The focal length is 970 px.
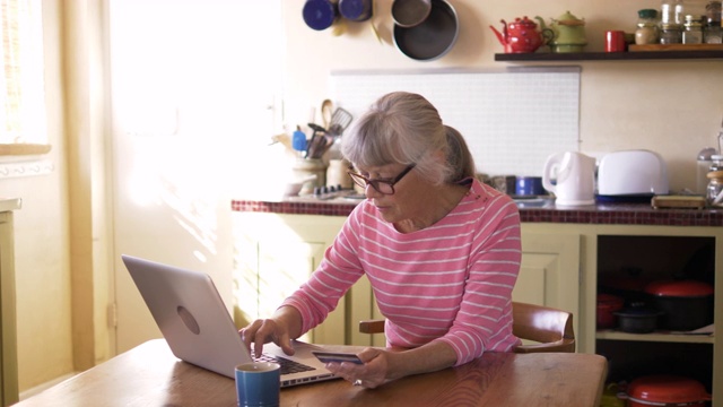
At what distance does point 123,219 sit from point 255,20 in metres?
1.09

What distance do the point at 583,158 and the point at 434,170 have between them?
1760 mm

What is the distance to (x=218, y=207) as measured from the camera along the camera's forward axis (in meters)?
4.35

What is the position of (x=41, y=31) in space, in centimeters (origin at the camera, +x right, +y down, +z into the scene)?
(-134, -72, 408)

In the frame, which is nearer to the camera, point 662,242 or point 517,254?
point 517,254

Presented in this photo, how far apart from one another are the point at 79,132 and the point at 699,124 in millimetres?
2613

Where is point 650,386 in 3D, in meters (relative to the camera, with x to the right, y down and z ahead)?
(1.04, 0.66, 3.50)

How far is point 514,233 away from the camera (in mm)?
2039

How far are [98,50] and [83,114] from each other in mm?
306

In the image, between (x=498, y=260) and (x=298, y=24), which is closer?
(x=498, y=260)

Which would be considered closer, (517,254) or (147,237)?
(517,254)

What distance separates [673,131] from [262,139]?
173 centimetres

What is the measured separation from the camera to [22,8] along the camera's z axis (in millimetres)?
3979

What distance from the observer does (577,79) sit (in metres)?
3.97

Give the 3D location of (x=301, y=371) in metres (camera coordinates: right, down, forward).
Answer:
(-0.11, 0.31, 1.81)

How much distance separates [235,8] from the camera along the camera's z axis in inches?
168

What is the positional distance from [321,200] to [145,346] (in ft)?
5.71

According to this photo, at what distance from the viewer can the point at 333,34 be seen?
13.7 feet

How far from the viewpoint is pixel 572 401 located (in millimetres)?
1638

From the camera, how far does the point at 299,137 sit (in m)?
4.12

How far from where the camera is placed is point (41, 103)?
13.4 feet
